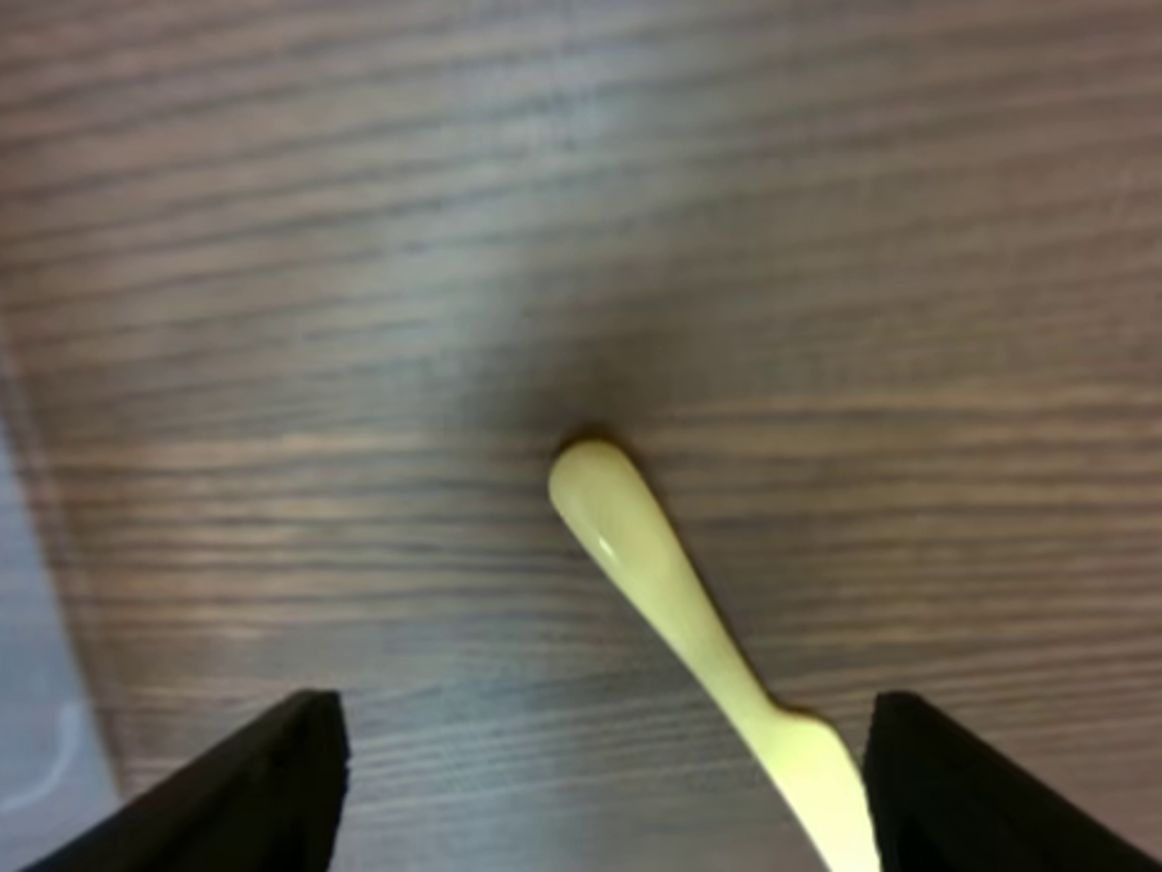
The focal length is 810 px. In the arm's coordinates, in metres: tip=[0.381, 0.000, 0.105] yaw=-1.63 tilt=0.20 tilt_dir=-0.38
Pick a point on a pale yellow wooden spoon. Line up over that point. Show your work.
Pale yellow wooden spoon: at (603, 496)
Spot straight below the gripper: (566, 471)
Gap right in the image ≈ 0.009 m
Gap up in the image ≈ -0.006 m
Image right, in the arm's axes = (cos(yaw), sin(yaw)) = (cos(-1.63), sin(-1.63)) = (-0.059, -0.998)
Image up, in the arm's axes = (-sin(yaw), cos(yaw)) = (0.998, -0.059)
Move = gap right × image right + gap up × image up = 0.009 × (-0.059, -0.998) + (-0.006) × (0.998, -0.059) = (-0.007, -0.009) m
Goal = tip + move = (0.381, 0.000) + (-0.007, -0.009) = (0.374, -0.009) m
Length of the move = √((-0.007)² + (-0.009)²) = 0.011 m
Lined up to begin with (within 0.02 m)? 0.011 < 0.02, so yes
